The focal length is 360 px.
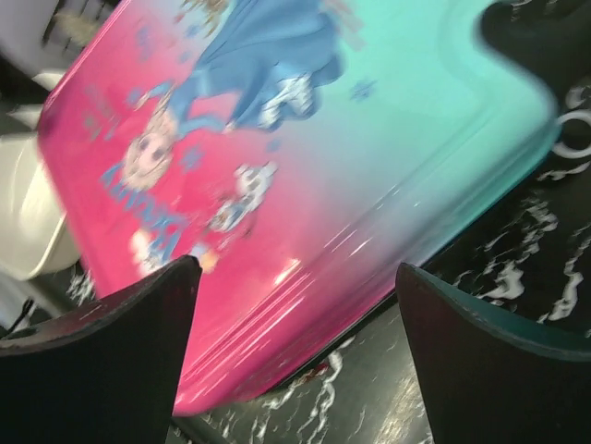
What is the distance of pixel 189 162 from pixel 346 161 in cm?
13.2

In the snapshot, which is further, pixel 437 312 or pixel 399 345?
pixel 399 345

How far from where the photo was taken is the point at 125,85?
34.3cm

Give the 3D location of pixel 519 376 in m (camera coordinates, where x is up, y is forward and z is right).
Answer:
(-0.028, 0.067, 0.041)

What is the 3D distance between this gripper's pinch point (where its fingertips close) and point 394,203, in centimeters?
9.9

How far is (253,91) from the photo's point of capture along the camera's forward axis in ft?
0.921

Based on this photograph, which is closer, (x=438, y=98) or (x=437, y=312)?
(x=437, y=312)

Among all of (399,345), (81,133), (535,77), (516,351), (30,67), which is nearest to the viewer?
(516,351)

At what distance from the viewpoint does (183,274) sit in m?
0.134

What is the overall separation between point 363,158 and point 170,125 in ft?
0.574

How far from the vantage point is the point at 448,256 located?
42.0cm

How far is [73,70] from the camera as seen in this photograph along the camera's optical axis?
1.261ft

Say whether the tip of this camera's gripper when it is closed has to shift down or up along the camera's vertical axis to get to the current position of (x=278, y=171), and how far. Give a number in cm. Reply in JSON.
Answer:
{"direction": "up", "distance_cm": 5.8}

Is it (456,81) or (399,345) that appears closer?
(456,81)

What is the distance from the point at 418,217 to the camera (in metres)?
0.217

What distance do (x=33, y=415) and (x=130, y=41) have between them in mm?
382

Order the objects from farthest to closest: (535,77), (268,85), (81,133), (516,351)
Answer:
(81,133), (268,85), (535,77), (516,351)

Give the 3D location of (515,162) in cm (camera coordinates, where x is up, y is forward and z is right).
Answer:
(4.1, 23.4, 14.1)

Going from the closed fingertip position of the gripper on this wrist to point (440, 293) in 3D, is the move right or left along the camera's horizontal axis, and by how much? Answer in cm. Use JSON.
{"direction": "right", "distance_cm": 4.3}

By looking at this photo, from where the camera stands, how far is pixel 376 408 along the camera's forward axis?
1.384 feet

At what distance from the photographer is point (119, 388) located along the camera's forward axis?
0.086 metres

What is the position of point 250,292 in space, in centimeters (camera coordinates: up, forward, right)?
(-4.6, 24.8, -3.3)

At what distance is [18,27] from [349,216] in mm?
788

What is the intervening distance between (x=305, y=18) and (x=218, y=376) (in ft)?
0.887

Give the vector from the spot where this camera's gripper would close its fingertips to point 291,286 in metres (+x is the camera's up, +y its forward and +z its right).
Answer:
(-0.020, 0.088, -0.003)

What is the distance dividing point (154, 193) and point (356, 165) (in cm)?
17.2

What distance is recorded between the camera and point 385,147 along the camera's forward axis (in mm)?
230
